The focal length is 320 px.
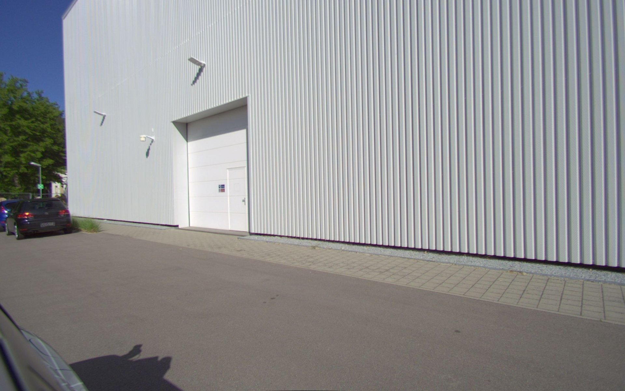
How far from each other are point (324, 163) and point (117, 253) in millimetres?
5833

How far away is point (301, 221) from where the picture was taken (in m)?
8.82

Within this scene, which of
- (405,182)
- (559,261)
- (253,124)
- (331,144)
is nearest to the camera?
(559,261)

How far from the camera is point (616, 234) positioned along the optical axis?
4728 millimetres

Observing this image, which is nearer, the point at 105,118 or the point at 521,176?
the point at 521,176

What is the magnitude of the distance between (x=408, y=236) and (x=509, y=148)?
2465 mm

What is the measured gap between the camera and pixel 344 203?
789 cm

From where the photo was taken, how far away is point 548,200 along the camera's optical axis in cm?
528

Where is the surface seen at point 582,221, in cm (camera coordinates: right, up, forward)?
(421, -40, 497)

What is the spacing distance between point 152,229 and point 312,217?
8.46 m

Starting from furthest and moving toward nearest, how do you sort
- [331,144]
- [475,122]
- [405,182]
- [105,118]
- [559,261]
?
[105,118]
[331,144]
[405,182]
[475,122]
[559,261]

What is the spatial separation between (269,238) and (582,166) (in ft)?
23.4

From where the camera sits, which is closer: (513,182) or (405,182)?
(513,182)

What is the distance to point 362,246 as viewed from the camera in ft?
25.1

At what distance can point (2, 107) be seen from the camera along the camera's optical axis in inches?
1306

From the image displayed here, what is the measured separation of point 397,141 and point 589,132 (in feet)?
10.2

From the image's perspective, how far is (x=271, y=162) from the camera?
31.3 feet

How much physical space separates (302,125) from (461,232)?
471cm

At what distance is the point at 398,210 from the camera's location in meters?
6.98

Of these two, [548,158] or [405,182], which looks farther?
[405,182]

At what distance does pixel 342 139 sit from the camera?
7.92 meters

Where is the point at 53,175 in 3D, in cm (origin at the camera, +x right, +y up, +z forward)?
(-2871, 207, 3675)

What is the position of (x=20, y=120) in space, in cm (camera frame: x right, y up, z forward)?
(-3058, 769, 3455)
